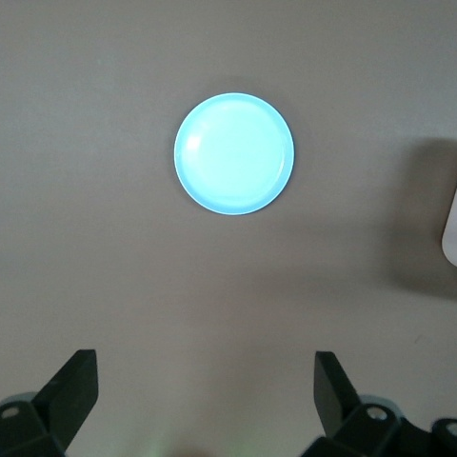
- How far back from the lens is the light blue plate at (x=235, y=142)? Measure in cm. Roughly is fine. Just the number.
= 58
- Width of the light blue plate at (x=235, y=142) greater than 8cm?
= Yes.
